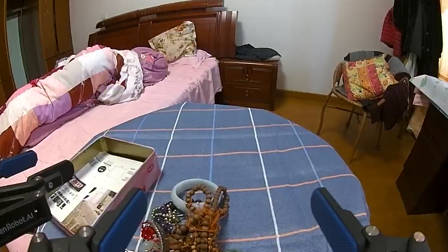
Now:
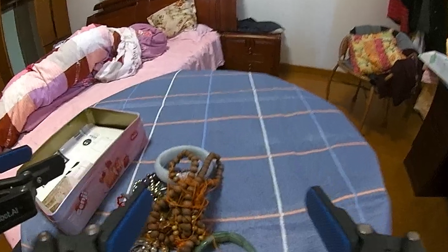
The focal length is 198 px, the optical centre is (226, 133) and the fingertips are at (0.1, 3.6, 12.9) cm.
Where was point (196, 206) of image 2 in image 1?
[211, 230]
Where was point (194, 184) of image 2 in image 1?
[210, 213]
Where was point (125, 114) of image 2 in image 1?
[139, 146]
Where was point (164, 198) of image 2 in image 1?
[184, 224]
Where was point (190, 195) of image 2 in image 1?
[207, 222]
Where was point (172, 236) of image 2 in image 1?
out of view
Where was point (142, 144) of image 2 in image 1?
[156, 175]
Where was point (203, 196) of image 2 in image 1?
[217, 222]
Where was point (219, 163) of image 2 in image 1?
[226, 194]
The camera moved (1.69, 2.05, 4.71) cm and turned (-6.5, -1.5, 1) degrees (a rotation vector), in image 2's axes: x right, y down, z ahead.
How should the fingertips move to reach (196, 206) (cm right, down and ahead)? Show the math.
Same point in image 1: (211, 230)
Lens distortion: small
Without the rotation = (211, 230) rotated by (6.5, 1.5, -1) degrees = (218, 204)
Parallax in x = 218 - 196 = 22 px
Pixels from centre = 218 - 226 = -8 px
Depth = (focal length * move right - pixels from centre * move ahead) / parallax = (198 * 1.69 - (-8) * 4.71) / 22 = (334.62 - (-37.68)) / 22 = 372.3 / 22 = 16.9 cm
Right of the camera ~ -2.7 cm
Down from the camera ~ 6.6 cm
From the fingertips = (right, down, depth) - fingertips = (-2.7, 6.6, 16.9) - (0.1, 3.6, 12.9) = (-2.8, 3.0, 4.0) cm
Would closing now pinch that exact spot? no
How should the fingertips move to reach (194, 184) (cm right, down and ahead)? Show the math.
Same point in image 1: (210, 213)
Lens distortion: small
Without the rotation = (210, 213) rotated by (6.5, 1.5, -1) degrees = (217, 188)
Parallax in x = 217 - 194 = 23 px
Pixels from centre = 217 - 226 = -9 px
Depth = (focal length * move right - pixels from centre * move ahead) / parallax = (198 * 1.69 - (-9) * 4.71) / 23 = (334.62 - (-42.39)) / 23 = 377.01 / 23 = 16.4 cm
Right of the camera ~ -2.7 cm
Down from the camera ~ 4.4 cm
From the fingertips = (right, down, depth) - fingertips = (-2.7, 4.4, 16.4) - (0.1, 3.6, 12.9) = (-2.8, 0.8, 3.5) cm
Would closing now pinch that exact spot? no
